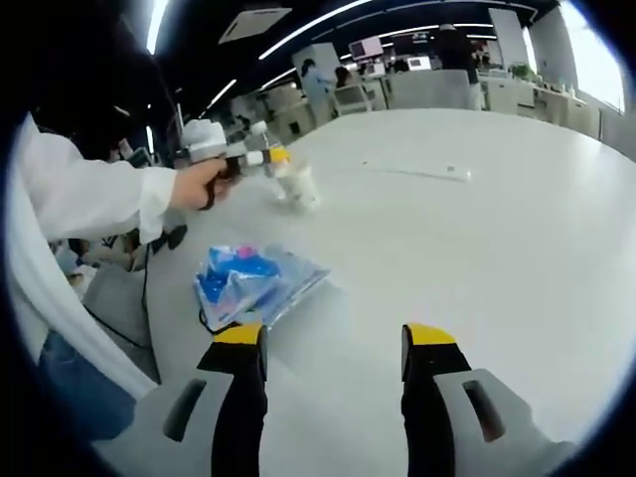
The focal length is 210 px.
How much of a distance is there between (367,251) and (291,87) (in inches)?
202.39

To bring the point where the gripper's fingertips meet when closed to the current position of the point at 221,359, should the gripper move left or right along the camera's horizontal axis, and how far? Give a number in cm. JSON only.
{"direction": "left", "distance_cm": 5.7}

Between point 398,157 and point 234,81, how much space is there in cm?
523.9

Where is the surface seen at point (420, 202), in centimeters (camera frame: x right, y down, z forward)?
(14.0, -4.6, 30.1)

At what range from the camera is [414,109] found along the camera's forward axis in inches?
30.28

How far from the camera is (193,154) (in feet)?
0.861

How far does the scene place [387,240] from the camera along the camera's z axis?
0.877ft

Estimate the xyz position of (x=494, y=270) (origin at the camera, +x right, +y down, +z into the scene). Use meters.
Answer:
(0.180, 0.042, 0.175)

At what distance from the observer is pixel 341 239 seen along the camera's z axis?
29.9 cm

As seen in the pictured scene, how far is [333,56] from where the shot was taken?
3.523 m

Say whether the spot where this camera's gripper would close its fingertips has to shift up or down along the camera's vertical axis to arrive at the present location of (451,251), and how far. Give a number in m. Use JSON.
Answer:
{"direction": "up", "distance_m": 0.032}

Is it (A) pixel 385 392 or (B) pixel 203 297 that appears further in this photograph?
(B) pixel 203 297

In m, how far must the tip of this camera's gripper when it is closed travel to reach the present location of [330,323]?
0.089

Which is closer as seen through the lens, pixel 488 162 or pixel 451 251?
pixel 451 251

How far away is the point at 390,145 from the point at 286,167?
292 mm

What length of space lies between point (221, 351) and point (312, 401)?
0.420 ft

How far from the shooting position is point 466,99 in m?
0.712

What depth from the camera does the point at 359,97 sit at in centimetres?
240.0

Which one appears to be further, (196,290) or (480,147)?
(480,147)

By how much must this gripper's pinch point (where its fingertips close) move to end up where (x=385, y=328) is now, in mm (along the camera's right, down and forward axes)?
(42, 37, 55)

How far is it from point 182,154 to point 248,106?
5.120m

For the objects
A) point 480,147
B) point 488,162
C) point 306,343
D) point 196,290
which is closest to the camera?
point 306,343

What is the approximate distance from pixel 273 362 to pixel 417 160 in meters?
0.439

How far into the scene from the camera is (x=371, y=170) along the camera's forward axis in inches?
16.90

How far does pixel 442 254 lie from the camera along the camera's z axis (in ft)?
0.719

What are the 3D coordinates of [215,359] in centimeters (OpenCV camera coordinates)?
(-4.8, 5.4, 6.7)

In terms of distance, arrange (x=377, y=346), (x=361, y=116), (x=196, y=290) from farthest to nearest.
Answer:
(x=361, y=116) → (x=196, y=290) → (x=377, y=346)
